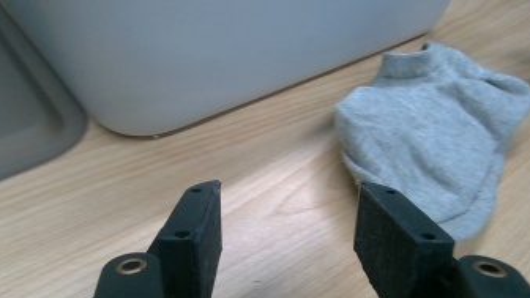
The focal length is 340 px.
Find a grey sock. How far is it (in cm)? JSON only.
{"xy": [428, 122], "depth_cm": 17.6}
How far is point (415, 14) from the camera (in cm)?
24.6
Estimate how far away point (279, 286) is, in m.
0.127
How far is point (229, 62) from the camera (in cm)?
16.1
